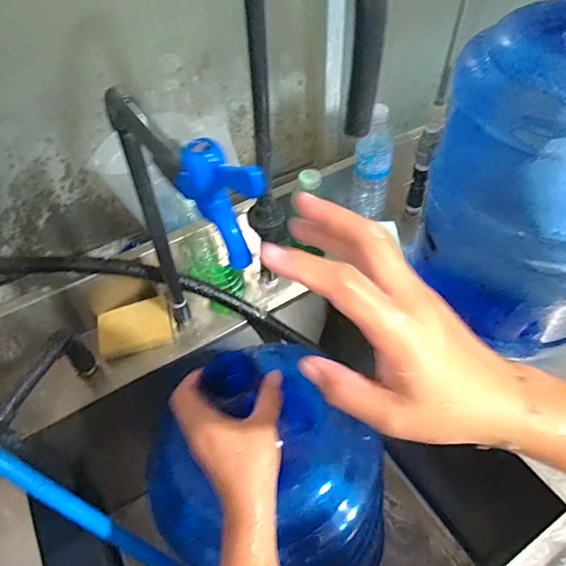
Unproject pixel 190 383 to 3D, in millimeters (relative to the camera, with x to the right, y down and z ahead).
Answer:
(-84, 91, 406)

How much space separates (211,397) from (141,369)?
12.01 inches

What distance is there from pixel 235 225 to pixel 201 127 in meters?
0.392

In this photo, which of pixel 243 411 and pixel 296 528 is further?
pixel 296 528

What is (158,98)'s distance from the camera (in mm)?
664

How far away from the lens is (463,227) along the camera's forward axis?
589mm

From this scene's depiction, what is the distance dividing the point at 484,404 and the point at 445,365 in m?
0.030

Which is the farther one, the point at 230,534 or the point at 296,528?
the point at 296,528

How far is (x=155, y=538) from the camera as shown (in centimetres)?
75.3

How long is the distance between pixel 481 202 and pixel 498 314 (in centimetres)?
15.7

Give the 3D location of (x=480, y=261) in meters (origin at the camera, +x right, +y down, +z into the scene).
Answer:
(0.264, -0.029, 0.600)

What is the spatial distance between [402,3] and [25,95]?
82.4 centimetres

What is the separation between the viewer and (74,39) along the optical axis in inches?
23.04

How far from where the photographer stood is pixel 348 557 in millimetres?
698

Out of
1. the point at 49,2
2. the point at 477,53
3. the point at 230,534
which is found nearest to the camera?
the point at 230,534

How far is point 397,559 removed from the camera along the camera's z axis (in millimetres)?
794

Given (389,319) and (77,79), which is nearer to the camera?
(389,319)

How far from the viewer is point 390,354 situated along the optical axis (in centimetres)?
22.0

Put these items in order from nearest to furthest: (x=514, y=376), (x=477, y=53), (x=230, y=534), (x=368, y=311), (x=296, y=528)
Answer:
(x=368, y=311)
(x=514, y=376)
(x=230, y=534)
(x=477, y=53)
(x=296, y=528)

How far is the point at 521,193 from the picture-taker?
0.531 meters

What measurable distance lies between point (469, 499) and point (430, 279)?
1.509 ft

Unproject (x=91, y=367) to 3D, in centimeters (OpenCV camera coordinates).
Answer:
(-26.5, 11.8, 62.2)

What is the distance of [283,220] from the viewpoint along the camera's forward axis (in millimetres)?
624
